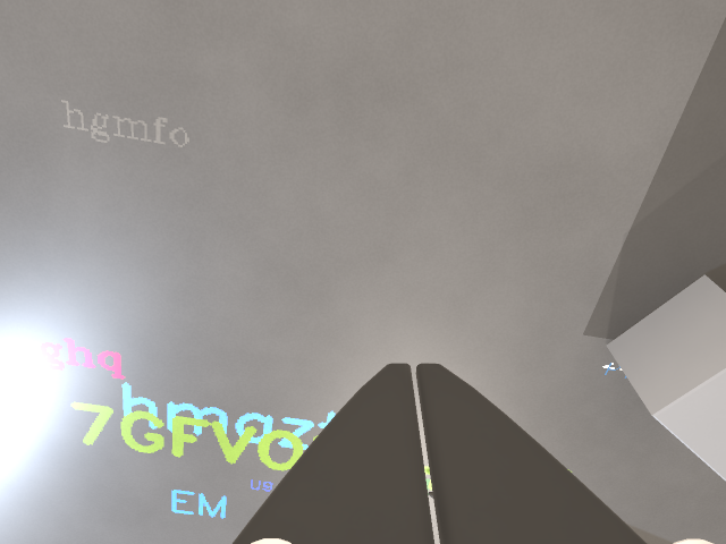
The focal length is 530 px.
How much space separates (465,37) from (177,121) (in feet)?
0.262

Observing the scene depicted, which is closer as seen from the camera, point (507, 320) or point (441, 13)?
point (441, 13)

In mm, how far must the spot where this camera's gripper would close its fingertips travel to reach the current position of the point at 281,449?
124

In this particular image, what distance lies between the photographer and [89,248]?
16.6 centimetres

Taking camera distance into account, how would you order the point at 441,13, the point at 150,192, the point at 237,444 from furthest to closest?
the point at 237,444 > the point at 150,192 > the point at 441,13

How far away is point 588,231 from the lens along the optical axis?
16.1 centimetres

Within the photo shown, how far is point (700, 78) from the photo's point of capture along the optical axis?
14.0 cm

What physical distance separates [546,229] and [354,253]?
0.058 m

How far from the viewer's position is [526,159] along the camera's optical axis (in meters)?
0.150

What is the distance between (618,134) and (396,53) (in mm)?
65

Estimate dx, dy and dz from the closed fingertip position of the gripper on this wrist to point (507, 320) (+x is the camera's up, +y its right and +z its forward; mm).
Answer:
(2, 38, 77)

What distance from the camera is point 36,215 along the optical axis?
0.161 metres

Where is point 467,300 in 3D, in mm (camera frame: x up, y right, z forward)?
(-9, 34, 173)

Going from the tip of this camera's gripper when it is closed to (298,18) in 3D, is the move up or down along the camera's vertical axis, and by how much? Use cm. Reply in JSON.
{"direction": "up", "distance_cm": 8.2}

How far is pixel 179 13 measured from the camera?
0.439 feet

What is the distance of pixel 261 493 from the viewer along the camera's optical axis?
21.7 centimetres

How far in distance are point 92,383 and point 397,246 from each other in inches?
4.75

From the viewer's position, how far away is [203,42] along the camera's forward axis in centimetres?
13.7

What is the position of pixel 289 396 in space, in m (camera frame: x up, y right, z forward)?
(-0.045, -0.026, 0.193)

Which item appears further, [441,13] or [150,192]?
[150,192]

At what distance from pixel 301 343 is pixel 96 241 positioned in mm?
72

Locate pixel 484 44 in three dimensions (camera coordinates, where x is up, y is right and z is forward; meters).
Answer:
(0.058, 0.031, 0.136)

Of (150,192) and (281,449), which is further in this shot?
(281,449)

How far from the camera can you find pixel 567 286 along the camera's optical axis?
17.0 cm

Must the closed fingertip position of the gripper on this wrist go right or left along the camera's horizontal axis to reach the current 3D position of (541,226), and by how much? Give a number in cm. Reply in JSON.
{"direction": "right", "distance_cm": 4.4}

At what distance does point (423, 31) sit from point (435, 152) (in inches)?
1.24

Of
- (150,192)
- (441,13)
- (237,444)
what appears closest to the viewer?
(441,13)
